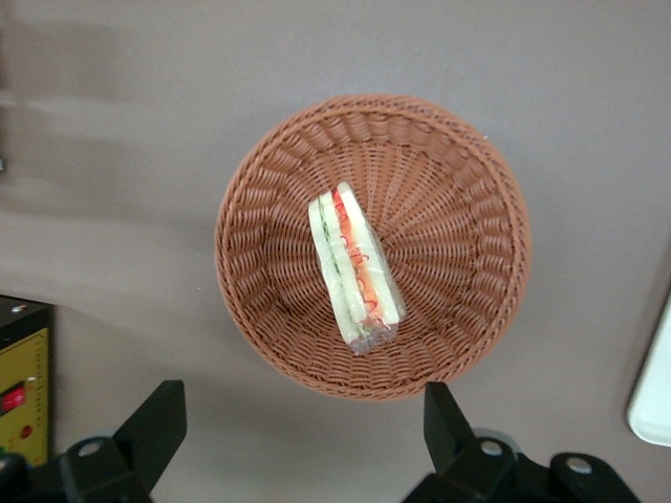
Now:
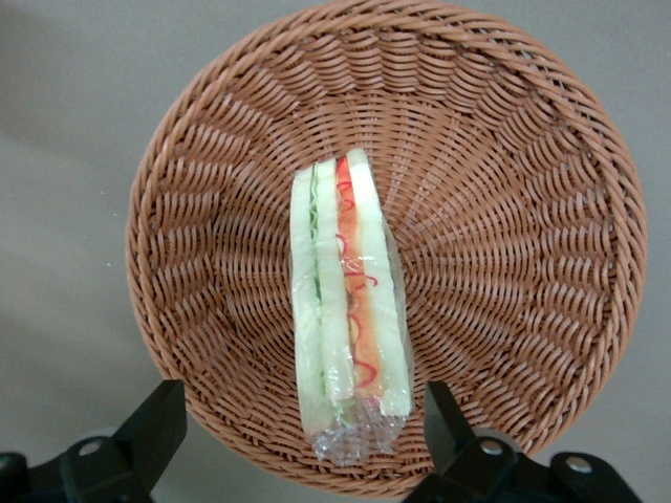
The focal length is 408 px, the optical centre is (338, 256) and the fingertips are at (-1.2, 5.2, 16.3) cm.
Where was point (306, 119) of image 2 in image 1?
[308, 170]
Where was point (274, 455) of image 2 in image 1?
[332, 383]
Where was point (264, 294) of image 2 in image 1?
[304, 285]
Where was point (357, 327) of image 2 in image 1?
[362, 283]
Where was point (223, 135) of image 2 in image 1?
[260, 191]
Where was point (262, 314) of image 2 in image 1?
[306, 298]
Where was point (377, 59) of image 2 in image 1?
[343, 127]
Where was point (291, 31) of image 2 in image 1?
[291, 127]
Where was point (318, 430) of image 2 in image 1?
[353, 339]
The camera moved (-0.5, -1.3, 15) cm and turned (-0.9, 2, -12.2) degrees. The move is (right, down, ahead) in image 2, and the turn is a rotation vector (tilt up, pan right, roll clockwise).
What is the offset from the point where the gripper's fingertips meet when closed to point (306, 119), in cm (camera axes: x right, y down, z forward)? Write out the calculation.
In image 1: (308, 170)
Lens distortion: small
Without the rotation = (308, 170) rotated by (0.9, -2, 12.2) degrees = (313, 157)
Disparity in y = 157 - 119 = 38 px
Pixels from centre = 157 - 256 = -99 px
Depth = (focal length * move down - pixels from centre * move ahead) / disparity = (408 * (-1.3) - (-99) * 15) / 38 = (-530.4 - (-1485)) / 38 = 954.6 / 38 = 25.1 cm
Right of the camera = (x - centre x) * depth / focal length = (306 - 338) * 25.1 / 408 = -2.0 cm
Down from the camera = (y - centre y) * depth / focal length = (119 - 256) * 25.1 / 408 = -8.4 cm
Offset = (right, down, depth) - fingertips = (-2.0, -8.4, 25.1) - (-1.2, 5.2, 16.3) = (-0.8, -13.6, 8.8) cm
Between the fingers? no
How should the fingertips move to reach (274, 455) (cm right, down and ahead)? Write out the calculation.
In image 1: (332, 383)
Lens distortion: small
Without the rotation = (332, 383) rotated by (0.9, -2, 12.2) degrees = (292, 371)
Disparity in y = 371 - 455 = -84 px
Pixels from centre = 371 - 256 = 115 px
Depth = (focal length * move down - pixels from centre * move ahead) / disparity = (408 * (-1.3) - 115 * 15) / (-84) = (-530.4 - 1725) / (-84) = -2255.4 / (-84) = 26.9 cm
Right of the camera = (x - centre x) * depth / focal length = (274 - 338) * 26.9 / 408 = -4.2 cm
Down from the camera = (y - centre y) * depth / focal length = (455 - 256) * 26.9 / 408 = 13.1 cm
Offset = (right, down, depth) - fingertips = (-4.2, 13.1, 26.9) - (-1.2, 5.2, 16.3) = (-3.0, 7.9, 10.6) cm
Between the fingers? no
